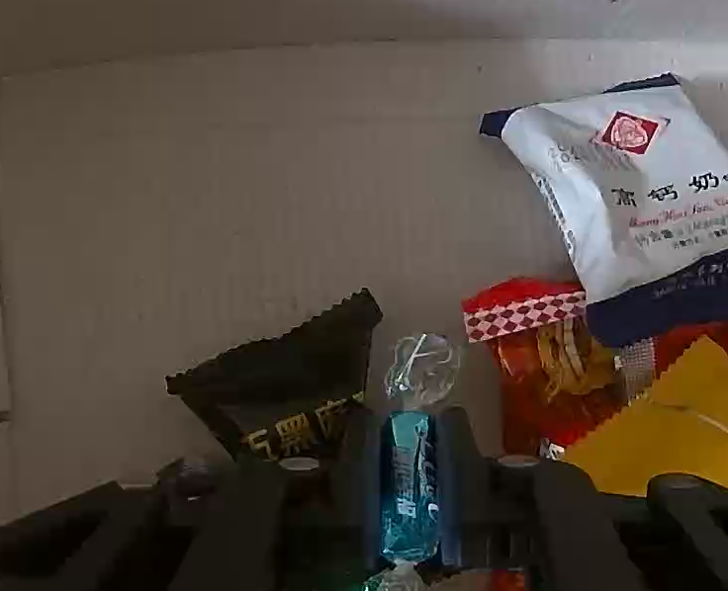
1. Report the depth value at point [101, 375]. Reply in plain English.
Depth: 19.4 centimeters.
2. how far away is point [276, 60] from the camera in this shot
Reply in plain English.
Close to 19.9 centimeters.
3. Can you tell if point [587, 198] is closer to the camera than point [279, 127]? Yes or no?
Yes.
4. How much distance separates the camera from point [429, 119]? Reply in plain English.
About 20.2 centimeters from the camera.
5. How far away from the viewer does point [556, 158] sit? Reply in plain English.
17.6 centimeters from the camera.
